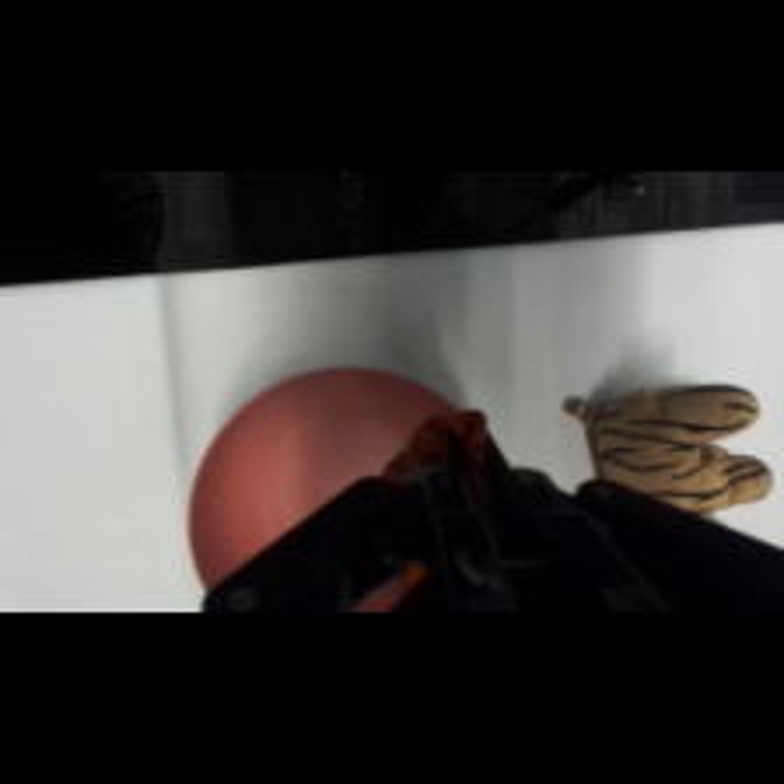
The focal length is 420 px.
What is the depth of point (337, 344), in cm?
27.8
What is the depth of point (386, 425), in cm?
27.6
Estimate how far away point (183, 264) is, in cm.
98.0
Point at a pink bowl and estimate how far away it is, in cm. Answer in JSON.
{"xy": [288, 474], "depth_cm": 27.9}
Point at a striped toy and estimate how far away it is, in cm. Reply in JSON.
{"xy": [680, 446], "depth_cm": 23.7}
